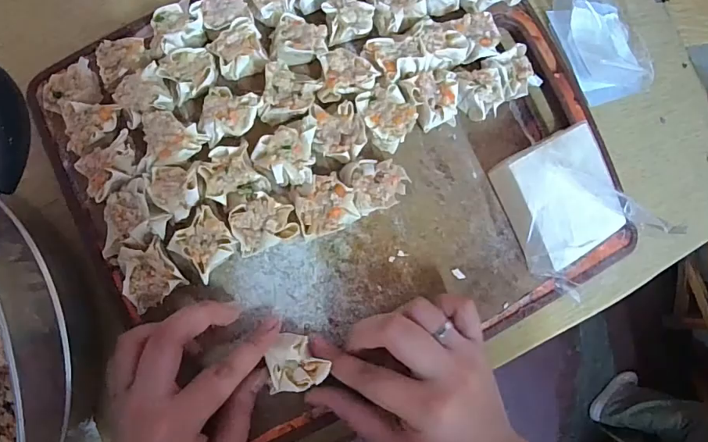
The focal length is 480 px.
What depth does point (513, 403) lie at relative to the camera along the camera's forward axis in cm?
143.0

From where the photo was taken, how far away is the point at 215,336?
10.86 inches

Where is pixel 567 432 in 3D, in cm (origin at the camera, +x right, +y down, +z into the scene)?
(80.8, 71.0, 149.7)

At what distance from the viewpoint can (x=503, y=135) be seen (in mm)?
331

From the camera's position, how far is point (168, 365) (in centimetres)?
22.6

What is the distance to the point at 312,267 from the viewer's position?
0.29 m

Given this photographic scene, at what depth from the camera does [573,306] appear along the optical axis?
348 millimetres

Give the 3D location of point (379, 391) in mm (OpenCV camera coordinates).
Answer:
(15, 90, 246)

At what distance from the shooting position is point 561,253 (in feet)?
0.98

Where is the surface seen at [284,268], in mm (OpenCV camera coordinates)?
(-42, 29, 289)

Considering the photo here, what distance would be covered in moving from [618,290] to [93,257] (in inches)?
15.79

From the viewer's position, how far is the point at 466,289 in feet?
1.02

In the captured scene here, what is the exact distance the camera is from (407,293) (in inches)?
11.95
